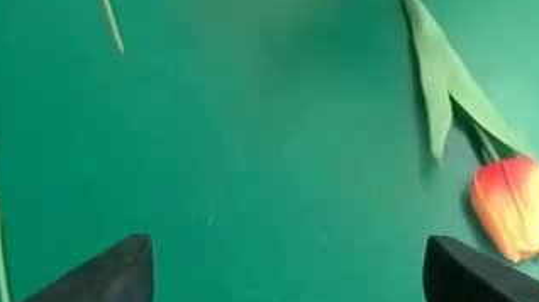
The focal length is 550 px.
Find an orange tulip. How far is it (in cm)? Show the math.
Location: (512, 192)
Edge pixels: (504, 160), (528, 256)
Size in the image = sqrt((528 - 504)^2 + (256 - 160)^2) = 99 px
True size: about 4.3 cm
Distance from the camera = focal length * true size / size in the image = 550 * 4.3 / 99 = 23.9 cm
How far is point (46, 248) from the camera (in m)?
0.337
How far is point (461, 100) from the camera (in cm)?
27.1
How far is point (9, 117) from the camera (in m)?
0.369
